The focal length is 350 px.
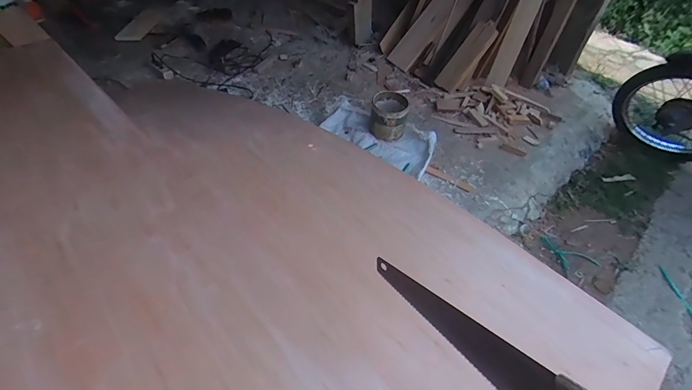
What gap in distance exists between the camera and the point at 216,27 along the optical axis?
244.6 centimetres

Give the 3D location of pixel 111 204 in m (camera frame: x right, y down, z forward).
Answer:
(-0.637, 0.027, 0.948)

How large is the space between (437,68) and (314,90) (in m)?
0.71

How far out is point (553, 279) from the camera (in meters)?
0.83

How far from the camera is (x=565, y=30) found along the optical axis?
1.85 meters

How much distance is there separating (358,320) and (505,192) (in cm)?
103.2

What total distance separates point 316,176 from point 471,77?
1.34 meters

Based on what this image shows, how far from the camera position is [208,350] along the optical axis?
702 millimetres

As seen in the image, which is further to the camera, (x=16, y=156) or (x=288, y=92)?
(x=288, y=92)

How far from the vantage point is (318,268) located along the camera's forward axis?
0.85 metres

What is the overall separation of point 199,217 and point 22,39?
2116 millimetres

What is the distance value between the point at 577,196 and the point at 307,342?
1521 mm

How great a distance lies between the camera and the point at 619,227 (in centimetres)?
151.0

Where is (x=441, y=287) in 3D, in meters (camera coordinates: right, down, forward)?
(0.222, 0.216, 0.814)

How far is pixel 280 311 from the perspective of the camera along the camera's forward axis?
0.76 metres

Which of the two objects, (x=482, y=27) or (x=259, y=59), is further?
(x=259, y=59)

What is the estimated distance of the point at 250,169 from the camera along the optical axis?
1051mm

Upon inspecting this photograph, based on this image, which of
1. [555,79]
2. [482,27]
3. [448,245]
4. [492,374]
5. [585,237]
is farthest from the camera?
[555,79]

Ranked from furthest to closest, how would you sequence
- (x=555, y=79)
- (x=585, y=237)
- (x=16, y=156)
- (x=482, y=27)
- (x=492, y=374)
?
(x=555, y=79) > (x=482, y=27) > (x=585, y=237) > (x=16, y=156) > (x=492, y=374)

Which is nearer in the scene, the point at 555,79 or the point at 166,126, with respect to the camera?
the point at 166,126

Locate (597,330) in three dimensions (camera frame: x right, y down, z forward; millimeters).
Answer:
(540, 292, 751)

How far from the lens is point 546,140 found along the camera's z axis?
175.1cm

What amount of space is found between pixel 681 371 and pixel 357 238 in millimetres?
1182
